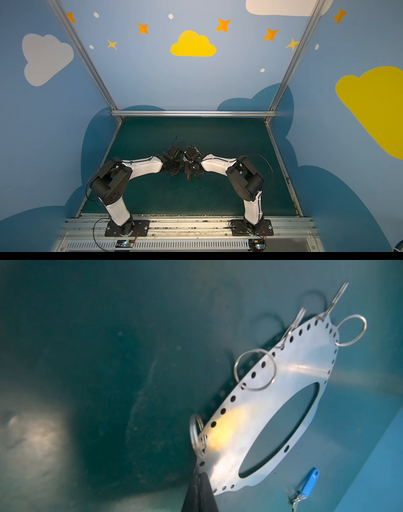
### Give the lateral move that would center the gripper on the blue-tagged key at (308, 483). Measure in cm.
For the fingers to line up with the blue-tagged key at (308, 483), the hand should shift 16.9 centimetres to the right.

### In the wrist cam, what up/down offset separates the end effector's pointing axis from the blue-tagged key at (308, 483) (cm)?
In the gripper frame, the vertical correction needed to align with the blue-tagged key at (308, 483) is 11.1 centimetres down.

